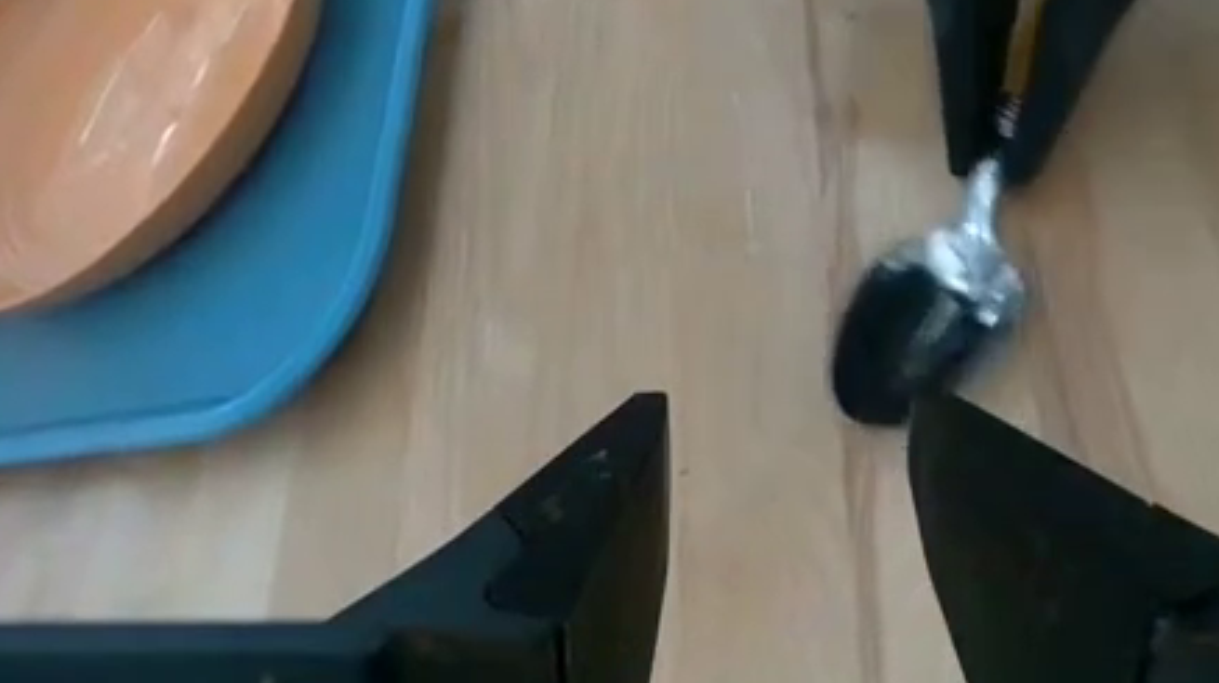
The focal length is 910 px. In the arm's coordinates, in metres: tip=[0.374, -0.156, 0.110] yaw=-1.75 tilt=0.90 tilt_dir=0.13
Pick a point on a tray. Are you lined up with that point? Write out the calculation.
Tray: pixel (132, 372)
Going straight down, the gripper lands at: (935, 596)
Offset right in the image ≈ -0.299 m
Offset up in the image ≈ 0.100 m
Image right, in the arm's axes = (cos(yaw), sin(yaw)) = (cos(-1.75), sin(-1.75)) = (-0.178, -0.984)
Image up, in the arm's axes = (-sin(yaw), cos(yaw)) = (0.984, -0.178)
Move = offset right * image right + offset up * image up = -0.299 * (-0.178, -0.984) + 0.100 * (0.984, -0.178) = (0.152, 0.276) m
New position = tip + move = (0.374, -0.156) + (0.152, 0.276) = (0.526, 0.120) m
Length of the move = sqrt(0.152^2 + 0.276^2) = 0.315 m
Lined up (within 0.02 m)? 0.315 >= 0.02, so no
